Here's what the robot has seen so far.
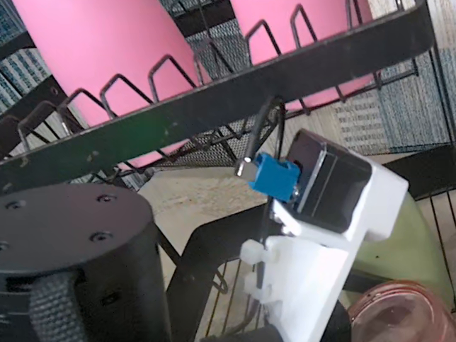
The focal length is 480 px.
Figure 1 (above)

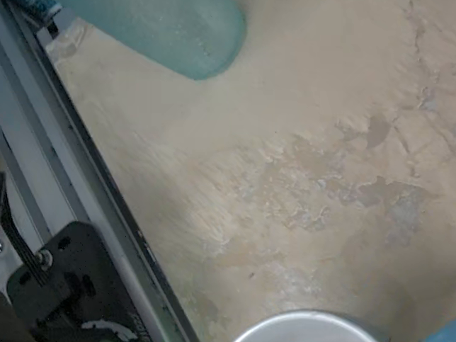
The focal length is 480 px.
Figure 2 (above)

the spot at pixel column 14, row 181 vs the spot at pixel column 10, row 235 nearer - the spot at pixel column 10, row 235
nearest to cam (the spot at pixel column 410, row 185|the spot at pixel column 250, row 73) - the spot at pixel column 410, row 185
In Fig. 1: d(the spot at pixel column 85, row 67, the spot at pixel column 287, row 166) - 0.153 m
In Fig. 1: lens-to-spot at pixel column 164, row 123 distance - 0.233 m
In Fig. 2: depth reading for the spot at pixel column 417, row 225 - 0.254 m
